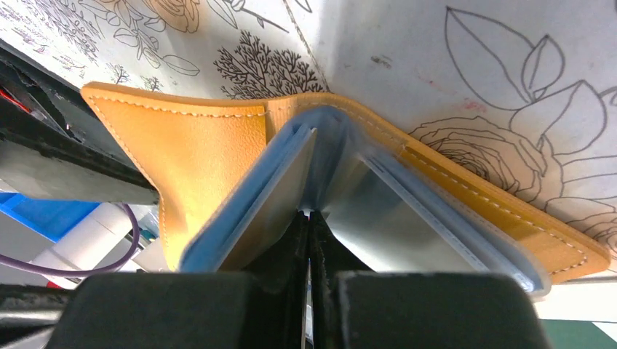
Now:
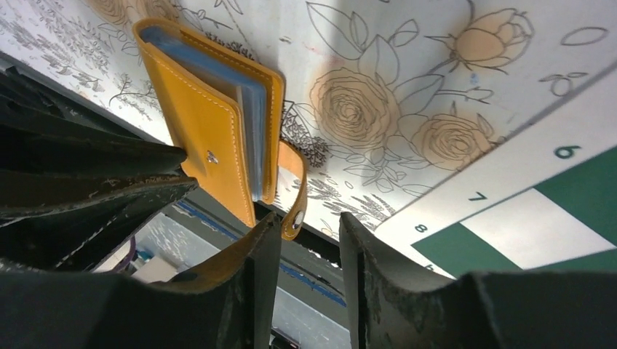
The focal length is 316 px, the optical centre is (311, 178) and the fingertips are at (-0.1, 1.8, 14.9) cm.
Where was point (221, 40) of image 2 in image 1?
[266, 45]
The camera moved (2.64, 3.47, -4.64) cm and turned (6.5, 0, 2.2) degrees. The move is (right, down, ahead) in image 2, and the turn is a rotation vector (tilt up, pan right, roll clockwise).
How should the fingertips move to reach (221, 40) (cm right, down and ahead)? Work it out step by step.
Match in image 1: (266, 45)
Lens distortion: small
Corrected for the turn = (266, 45) rotated by (-6.5, 0, -2.2) degrees = (264, 87)
Disparity in y = 87 - 40 = 47 px
Pixels from centre = 87 - 178 = -91 px
Depth = (focal length · move down - pixels from centre · move ahead) / disparity = (316 · 3.47 - (-91) · (-4.64)) / 47 = (1096.52 - 422.24) / 47 = 674.28 / 47 = 14.3 cm
Right of the camera = (x - centre x) · depth / focal length = (221 - 311) · 14.3 / 316 = -4.1 cm
Down from the camera = (y - centre y) · depth / focal length = (40 - 178) · 14.3 / 316 = -6.2 cm
From the fingertips = (right, down, depth) - fingertips = (-4.1, -6.2, 14.3) - (-0.1, 1.8, 14.9) = (-4.0, -8.0, -0.6) cm
If I closed now, would that point be between the fingertips? no
